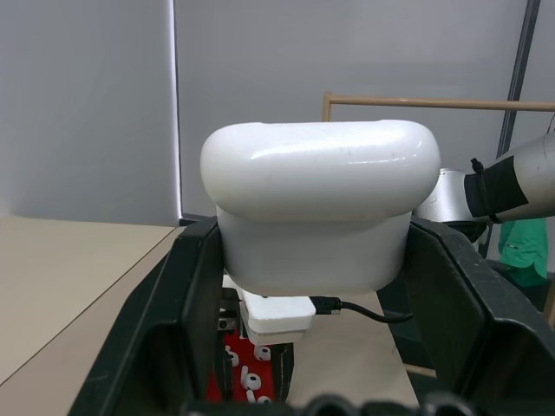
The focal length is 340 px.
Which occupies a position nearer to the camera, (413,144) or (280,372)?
(413,144)

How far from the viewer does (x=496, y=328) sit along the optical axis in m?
0.059

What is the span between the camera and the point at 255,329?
222 millimetres

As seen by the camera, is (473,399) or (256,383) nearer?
(473,399)

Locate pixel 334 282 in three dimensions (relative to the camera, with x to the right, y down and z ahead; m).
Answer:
(0.015, 0.019, 0.091)

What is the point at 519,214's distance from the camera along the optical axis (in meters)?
0.296

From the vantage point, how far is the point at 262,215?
0.076m

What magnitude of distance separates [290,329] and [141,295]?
17.3cm

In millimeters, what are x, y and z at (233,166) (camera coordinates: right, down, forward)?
(-9, -9, 72)

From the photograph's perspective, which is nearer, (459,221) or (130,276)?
(459,221)

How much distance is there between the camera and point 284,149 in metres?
0.072

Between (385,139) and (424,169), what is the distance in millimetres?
10

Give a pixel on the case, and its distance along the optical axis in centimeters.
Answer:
[321,199], 7.3 centimeters

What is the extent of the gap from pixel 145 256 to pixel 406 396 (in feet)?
1.430

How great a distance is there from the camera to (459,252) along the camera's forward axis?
0.073 m

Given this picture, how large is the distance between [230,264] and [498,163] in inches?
12.13

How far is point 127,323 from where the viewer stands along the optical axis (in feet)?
0.207

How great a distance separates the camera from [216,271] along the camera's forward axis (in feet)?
0.291
